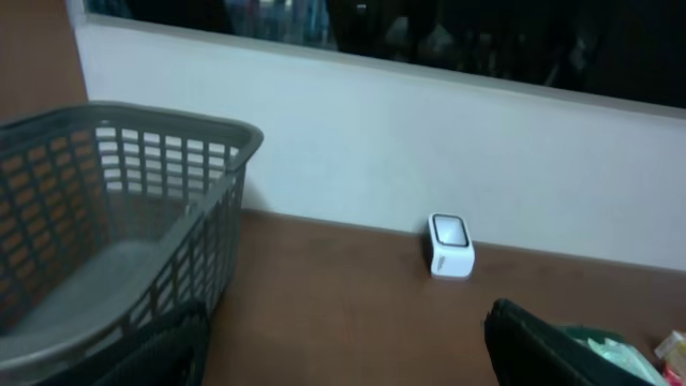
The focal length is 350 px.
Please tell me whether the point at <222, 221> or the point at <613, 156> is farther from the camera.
The point at <613, 156> is farther.
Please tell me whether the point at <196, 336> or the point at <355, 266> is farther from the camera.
The point at <355, 266> is farther.
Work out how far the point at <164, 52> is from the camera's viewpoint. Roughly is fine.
Close to 691 millimetres.
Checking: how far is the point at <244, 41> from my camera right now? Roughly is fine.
Somewhere near 697 millimetres.
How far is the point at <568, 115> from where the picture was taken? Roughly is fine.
I'd estimate 717 millimetres.
